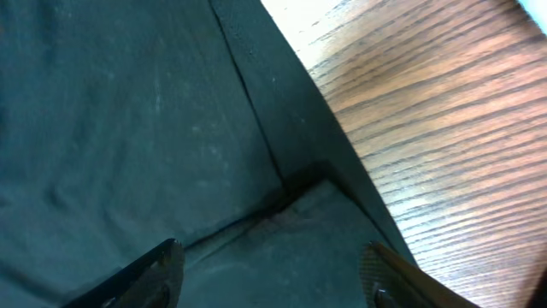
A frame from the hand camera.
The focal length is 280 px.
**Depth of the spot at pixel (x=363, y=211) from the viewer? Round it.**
~0.16 m

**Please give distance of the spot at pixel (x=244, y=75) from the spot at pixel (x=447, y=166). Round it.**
~0.11 m

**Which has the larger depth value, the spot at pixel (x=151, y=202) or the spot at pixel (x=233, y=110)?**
the spot at pixel (x=151, y=202)

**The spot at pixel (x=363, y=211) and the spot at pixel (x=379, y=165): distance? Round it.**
~0.03 m

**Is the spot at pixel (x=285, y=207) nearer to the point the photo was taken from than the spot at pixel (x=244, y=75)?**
no

